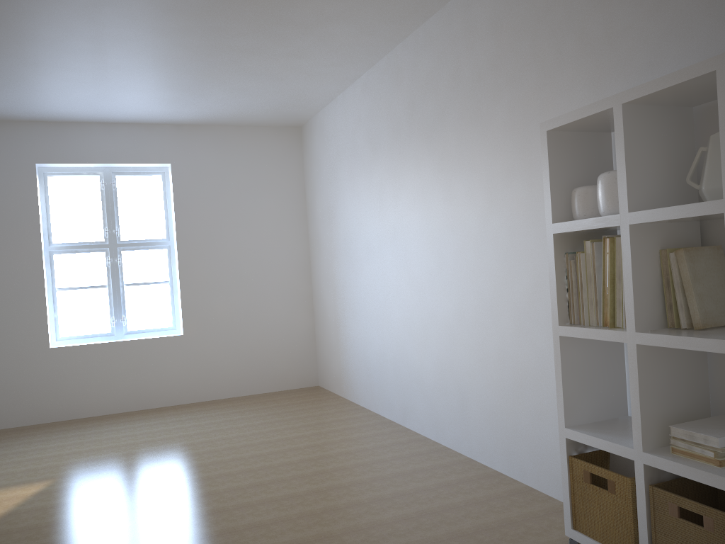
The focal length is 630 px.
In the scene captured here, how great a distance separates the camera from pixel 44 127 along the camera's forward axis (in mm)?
5826

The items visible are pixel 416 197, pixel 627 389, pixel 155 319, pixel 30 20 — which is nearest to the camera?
pixel 627 389

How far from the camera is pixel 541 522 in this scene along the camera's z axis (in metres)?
2.89

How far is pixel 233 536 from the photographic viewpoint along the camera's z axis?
2.97 m

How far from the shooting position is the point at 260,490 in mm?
3583

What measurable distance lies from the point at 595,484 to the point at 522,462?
87cm

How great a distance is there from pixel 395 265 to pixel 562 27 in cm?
225

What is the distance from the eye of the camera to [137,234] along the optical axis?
6361 millimetres

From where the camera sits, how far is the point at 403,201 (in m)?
4.54

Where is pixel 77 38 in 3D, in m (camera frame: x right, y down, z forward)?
(-1.79, -1.53, 3.95)

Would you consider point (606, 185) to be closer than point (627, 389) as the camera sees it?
Yes

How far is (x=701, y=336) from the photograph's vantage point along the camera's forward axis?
1.94 meters

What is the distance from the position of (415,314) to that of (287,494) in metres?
1.59

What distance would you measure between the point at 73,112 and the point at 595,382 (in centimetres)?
503

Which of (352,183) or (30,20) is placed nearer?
(30,20)

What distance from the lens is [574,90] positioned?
112 inches

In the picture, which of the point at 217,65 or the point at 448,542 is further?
the point at 217,65

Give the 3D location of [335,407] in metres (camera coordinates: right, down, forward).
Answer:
(-0.24, 1.13, 5.64)

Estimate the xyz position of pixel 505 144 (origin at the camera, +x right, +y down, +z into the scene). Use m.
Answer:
(0.76, -0.73, 3.35)

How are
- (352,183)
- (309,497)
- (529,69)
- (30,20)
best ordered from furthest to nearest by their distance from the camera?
(352,183) → (30,20) → (309,497) → (529,69)

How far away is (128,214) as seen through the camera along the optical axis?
6330 mm

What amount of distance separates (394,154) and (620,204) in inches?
104

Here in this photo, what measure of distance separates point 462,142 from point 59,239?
4270 mm
